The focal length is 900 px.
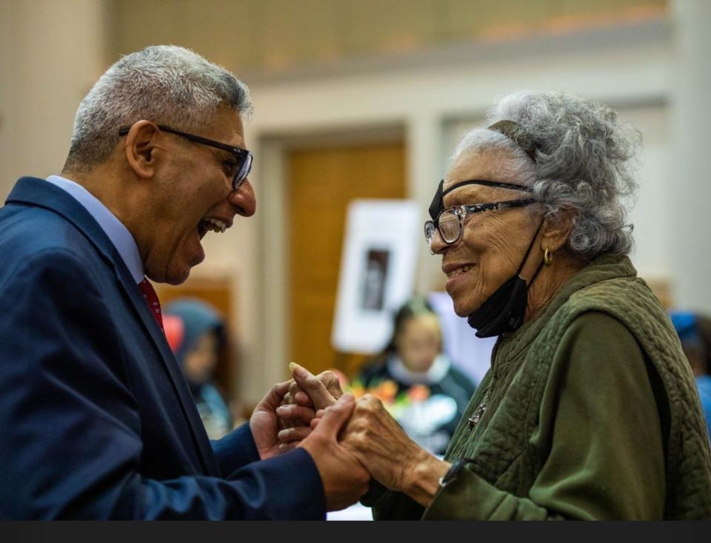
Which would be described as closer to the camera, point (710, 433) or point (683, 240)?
point (710, 433)

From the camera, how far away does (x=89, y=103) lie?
5.52ft

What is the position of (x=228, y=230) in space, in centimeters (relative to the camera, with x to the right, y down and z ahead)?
(-109, -35, 772)

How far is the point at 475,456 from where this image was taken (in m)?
1.66

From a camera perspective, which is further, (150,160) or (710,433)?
(710,433)

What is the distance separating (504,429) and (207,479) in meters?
0.54

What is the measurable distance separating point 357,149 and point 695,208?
2.82 m

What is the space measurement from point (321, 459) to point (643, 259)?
506 cm

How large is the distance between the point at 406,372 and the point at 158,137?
3.25 metres

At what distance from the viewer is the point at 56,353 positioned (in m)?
1.32

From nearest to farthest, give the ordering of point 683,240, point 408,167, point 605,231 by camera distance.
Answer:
point 605,231 → point 683,240 → point 408,167

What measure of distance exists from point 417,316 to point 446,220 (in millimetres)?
2936

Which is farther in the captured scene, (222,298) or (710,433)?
(222,298)

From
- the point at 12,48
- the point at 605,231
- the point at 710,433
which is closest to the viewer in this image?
the point at 605,231

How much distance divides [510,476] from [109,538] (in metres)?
0.71

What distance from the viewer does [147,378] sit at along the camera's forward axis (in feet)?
4.95

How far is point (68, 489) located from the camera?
1.30 metres

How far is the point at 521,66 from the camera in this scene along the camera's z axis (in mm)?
6363

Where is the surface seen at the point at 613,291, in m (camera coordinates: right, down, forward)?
(0.47, 0.04, 1.63)

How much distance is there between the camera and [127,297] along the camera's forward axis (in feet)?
5.15

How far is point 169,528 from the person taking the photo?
1.26 meters

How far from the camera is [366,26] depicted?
7043mm

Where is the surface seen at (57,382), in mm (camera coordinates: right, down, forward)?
(-436, 162, 1314)
